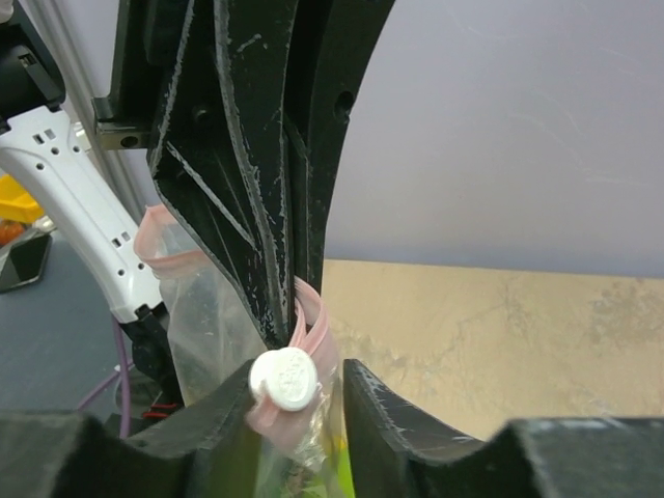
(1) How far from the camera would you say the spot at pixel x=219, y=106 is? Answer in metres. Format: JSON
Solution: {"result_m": 0.143}
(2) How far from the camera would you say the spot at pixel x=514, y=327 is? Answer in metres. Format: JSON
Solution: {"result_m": 0.539}
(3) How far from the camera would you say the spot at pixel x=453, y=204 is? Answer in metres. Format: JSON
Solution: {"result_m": 0.617}
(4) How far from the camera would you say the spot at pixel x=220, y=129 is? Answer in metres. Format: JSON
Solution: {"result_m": 0.150}
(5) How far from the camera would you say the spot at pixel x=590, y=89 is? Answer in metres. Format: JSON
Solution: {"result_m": 0.495}
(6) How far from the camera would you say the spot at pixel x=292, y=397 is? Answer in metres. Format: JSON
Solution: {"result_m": 0.113}
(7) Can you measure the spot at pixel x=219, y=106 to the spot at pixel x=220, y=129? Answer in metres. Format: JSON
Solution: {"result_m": 0.009}
